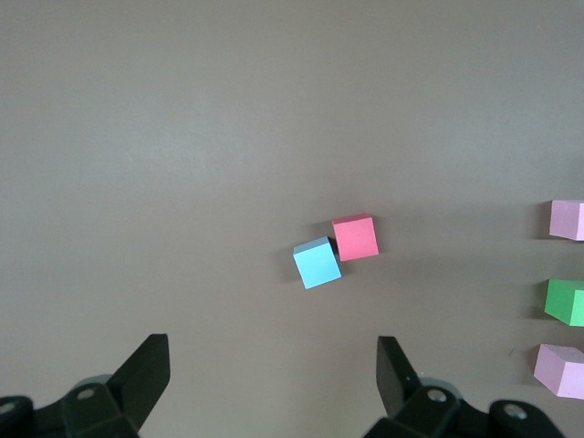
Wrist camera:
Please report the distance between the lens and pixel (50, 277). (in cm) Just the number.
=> 62.5
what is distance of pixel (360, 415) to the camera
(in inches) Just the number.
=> 25.5
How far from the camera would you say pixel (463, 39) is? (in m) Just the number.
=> 0.563
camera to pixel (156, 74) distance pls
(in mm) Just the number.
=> 577
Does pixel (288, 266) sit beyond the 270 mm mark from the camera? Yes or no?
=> Yes
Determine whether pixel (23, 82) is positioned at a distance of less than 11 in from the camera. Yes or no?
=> No
